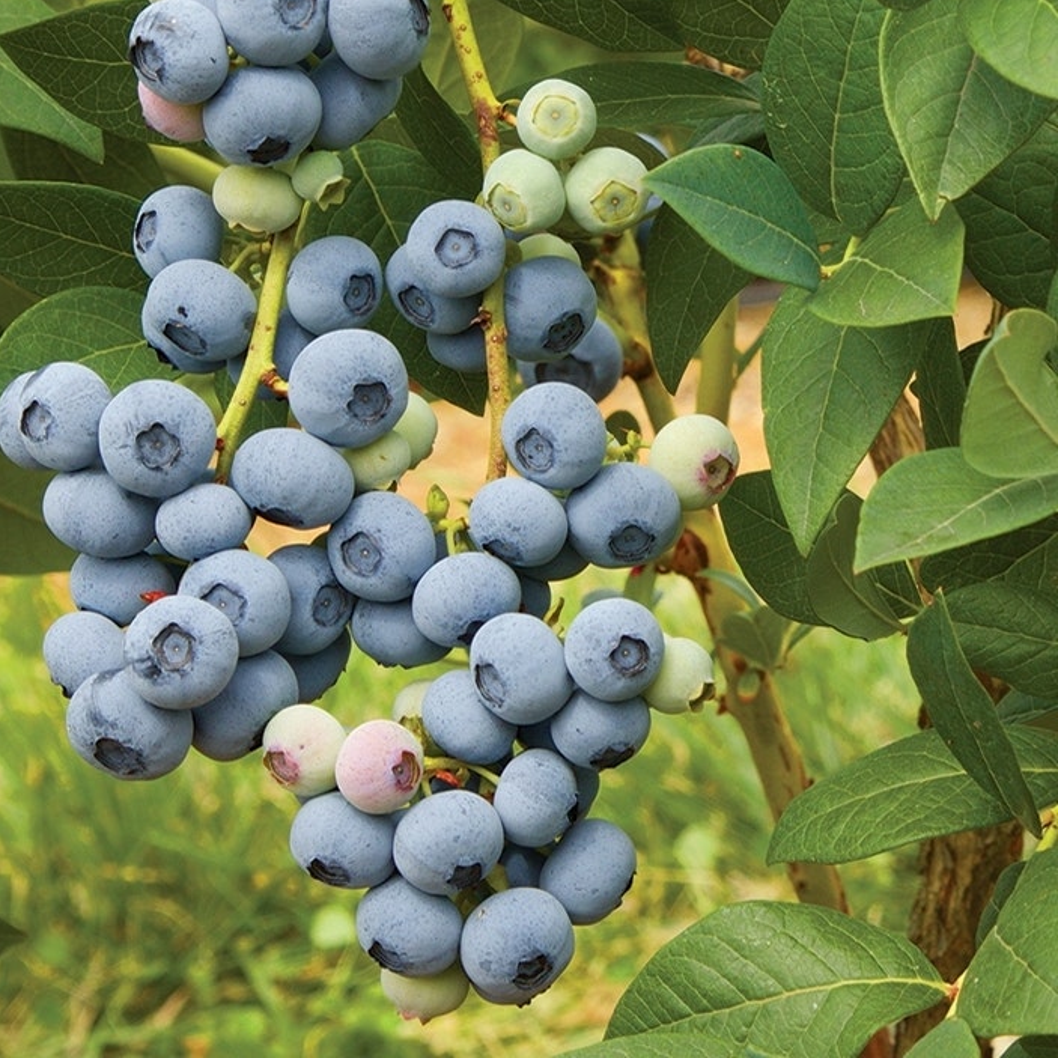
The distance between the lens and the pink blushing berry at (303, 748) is 378 millimeters.
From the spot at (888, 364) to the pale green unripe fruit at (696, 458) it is 33 millimeters.
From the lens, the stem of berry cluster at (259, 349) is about 390 millimeters away.
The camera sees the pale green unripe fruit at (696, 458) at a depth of 396 millimeters.
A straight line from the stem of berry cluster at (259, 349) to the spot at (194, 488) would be 23 millimeters long.
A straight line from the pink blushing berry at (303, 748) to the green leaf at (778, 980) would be 76 millimeters long.
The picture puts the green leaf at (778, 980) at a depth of 392 millimeters.
